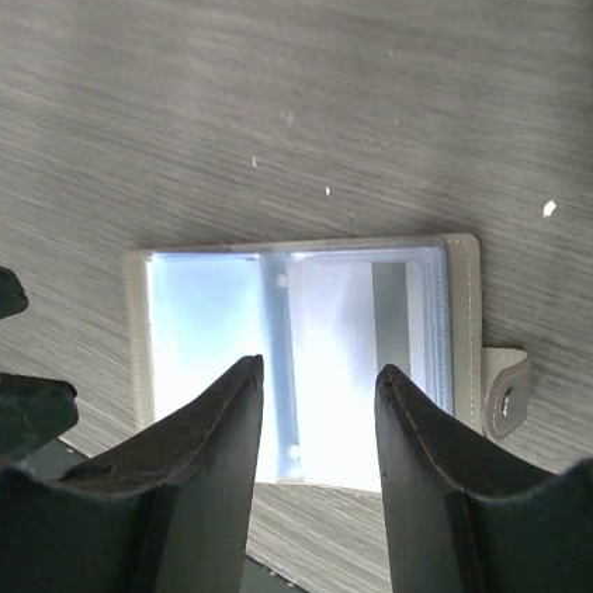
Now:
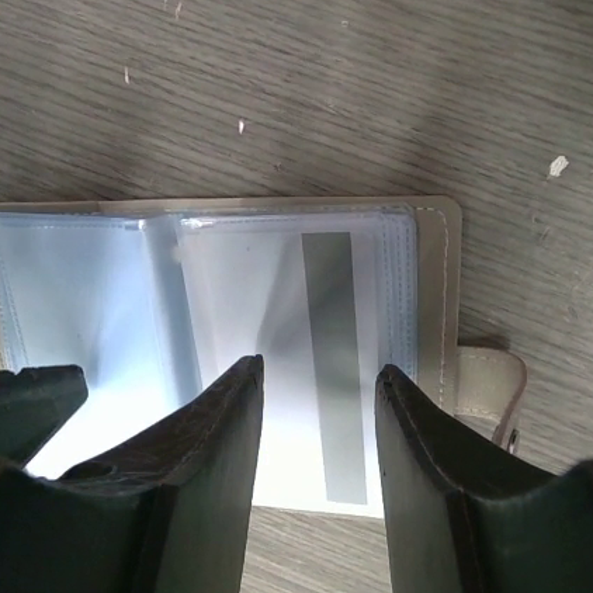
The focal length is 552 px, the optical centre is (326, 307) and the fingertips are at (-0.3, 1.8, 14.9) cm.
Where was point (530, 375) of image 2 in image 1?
[542, 372]
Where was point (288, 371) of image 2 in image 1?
[358, 373]
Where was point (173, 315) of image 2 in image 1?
[274, 329]
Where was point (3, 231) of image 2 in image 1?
[163, 266]
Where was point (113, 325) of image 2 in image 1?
[230, 335]
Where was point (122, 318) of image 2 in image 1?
[237, 330]
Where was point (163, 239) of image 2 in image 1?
[271, 270]
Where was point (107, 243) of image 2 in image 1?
[232, 273]
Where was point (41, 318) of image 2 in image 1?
[182, 330]
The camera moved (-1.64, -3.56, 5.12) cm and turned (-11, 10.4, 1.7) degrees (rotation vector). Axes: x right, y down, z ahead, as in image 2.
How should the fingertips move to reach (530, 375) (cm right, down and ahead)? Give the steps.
Same point in image 1: (542, 372)
Lens distortion: small
Without the rotation = (542, 372) rotated by (11, -10.4, -1.7) degrees = (432, 260)
Parallax in y = 260 - 375 = -115 px
Pixels from centre = 260 - 307 = -47 px
Depth = (focal length * move down - pixels from centre * move ahead) / parallax = (552 * (-3.56) - (-47) * 5.12) / (-115) = (-1965.12 - (-240.64)) / (-115) = -1724.48 / (-115) = 15.0 cm
Right of the camera = (x - centre x) * depth / focal length = (530 - 326) * 15.0 / 552 = 5.5 cm
Down from the camera = (y - centre y) * depth / focal length = (375 - 307) * 15.0 / 552 = 1.8 cm
From the fingertips = (right, down, depth) - fingertips = (5.5, 1.8, 15.0) - (-0.3, 1.8, 14.9) = (5.8, 0.0, 0.1) cm
Would closing now pinch that exact spot? no
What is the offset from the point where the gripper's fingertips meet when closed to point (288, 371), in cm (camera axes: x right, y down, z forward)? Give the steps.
Same point in image 1: (358, 373)
Lens distortion: small
Without the rotation = (358, 373) rotated by (11, -10.4, -1.7) degrees = (258, 267)
Parallax in y = 267 - 371 = -104 px
Pixels from centre = 267 - 307 = -40 px
Depth = (focal length * move down - pixels from centre * move ahead) / parallax = (552 * (-3.56) - (-40) * 5.12) / (-104) = (-1965.12 - (-204.8)) / (-104) = -1760.32 / (-104) = 16.9 cm
Right of the camera = (x - centre x) * depth / focal length = (288 - 326) * 16.9 / 552 = -1.2 cm
Down from the camera = (y - centre y) * depth / focal length = (371 - 307) * 16.9 / 552 = 2.0 cm
From the fingertips = (right, down, depth) - fingertips = (-1.2, 2.0, 16.9) - (-0.3, 1.8, 14.9) = (-0.9, 0.2, 2.0) cm
Would closing now pinch that exact spot? maybe
